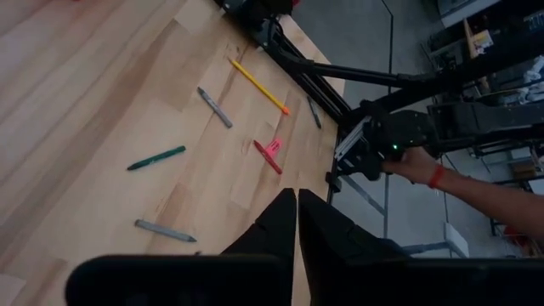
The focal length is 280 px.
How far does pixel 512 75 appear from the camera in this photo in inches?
185.70

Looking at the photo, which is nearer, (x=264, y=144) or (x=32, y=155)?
(x=32, y=155)

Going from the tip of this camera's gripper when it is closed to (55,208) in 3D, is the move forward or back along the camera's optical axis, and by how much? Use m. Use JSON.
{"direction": "forward", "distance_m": 0.192}

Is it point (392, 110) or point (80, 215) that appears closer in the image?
point (80, 215)

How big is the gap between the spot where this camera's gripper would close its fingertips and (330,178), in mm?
577

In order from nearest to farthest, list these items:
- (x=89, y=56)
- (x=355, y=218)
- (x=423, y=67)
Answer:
1. (x=89, y=56)
2. (x=355, y=218)
3. (x=423, y=67)

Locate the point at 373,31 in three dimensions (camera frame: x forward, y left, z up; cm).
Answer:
(370.8, -135.2, 167.6)

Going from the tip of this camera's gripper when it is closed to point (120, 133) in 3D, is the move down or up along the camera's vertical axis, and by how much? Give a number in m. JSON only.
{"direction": "up", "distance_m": 0.049}

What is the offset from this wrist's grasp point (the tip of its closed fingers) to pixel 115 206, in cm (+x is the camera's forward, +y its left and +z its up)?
(23.3, 20.9, -4.4)

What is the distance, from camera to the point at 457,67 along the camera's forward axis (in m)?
0.559

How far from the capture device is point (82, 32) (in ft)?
1.203

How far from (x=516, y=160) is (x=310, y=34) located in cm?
452.2

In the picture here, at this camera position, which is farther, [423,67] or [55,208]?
[423,67]

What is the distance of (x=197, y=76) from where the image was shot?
1.573ft

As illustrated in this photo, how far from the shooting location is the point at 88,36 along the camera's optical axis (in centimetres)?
37.1

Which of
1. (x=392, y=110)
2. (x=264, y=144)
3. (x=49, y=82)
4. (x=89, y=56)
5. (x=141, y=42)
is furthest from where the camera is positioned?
(x=392, y=110)

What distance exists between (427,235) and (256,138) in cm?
340.5

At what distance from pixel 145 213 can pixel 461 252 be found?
1.494 metres

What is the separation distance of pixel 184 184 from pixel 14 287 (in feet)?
0.681

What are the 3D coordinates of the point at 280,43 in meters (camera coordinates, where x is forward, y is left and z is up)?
(0.646, -0.015, 0.263)

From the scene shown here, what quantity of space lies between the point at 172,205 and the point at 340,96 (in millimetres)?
567

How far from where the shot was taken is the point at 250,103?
0.554 m

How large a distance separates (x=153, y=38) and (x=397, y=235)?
2.858 metres

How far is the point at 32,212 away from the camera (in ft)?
0.944

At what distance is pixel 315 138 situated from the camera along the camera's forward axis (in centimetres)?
68.1

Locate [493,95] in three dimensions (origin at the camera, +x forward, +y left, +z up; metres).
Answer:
(4.758, -3.839, 1.046)

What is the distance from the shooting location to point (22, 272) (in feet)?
0.891
